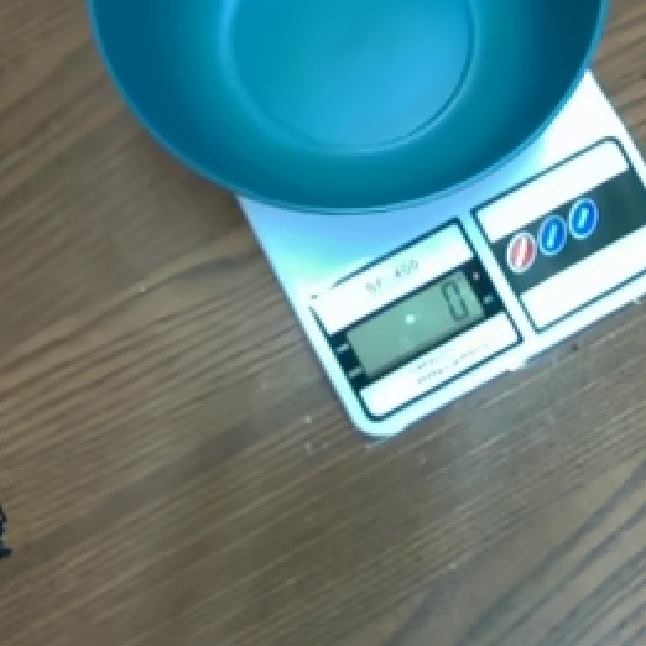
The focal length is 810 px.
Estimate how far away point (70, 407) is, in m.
0.326
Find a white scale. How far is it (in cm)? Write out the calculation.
Pixel: (439, 288)
Edges: (303, 323), (640, 155)
Size in pixels = √((640 - 303)² + (323 - 155)²) = 377 px
True size ≈ 15.2 cm
Depth = focal length · true size / size in pixels = 810 · 15.2 / 377 = 32.7 cm
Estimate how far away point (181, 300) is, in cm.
33.5
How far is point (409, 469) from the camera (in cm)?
32.1
